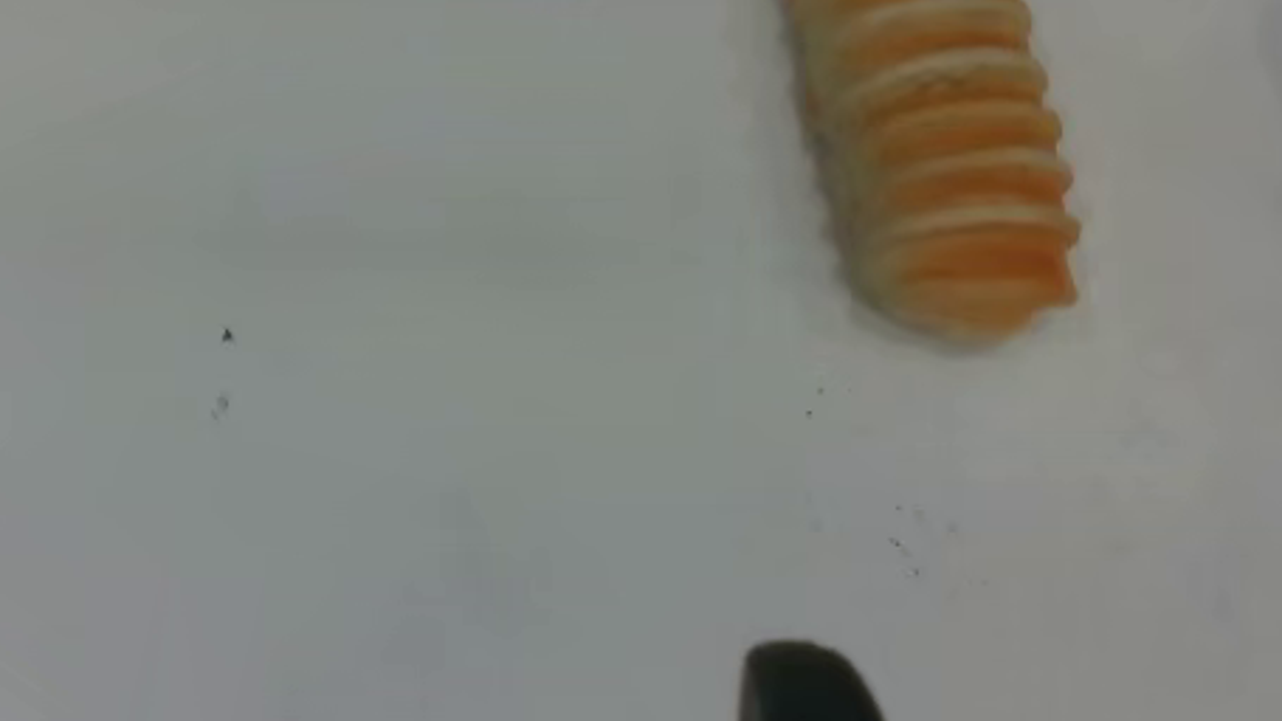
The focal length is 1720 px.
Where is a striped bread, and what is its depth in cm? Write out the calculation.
Position in the image: (934, 99)
Opposite edges: (806, 134), (1043, 72)
Size in pixels = √((1043 - 806)² + (134 - 72)²) = 245 px
True size ≈ 6.7 cm
Distance from the camera = focal length · true size / size in pixels = 1720 · 6.7 / 245 = 47.0 cm
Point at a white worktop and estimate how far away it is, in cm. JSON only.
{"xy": [108, 240], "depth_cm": 49.4}
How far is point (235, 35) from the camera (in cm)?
51.9
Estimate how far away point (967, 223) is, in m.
0.458
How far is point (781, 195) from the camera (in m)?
0.504
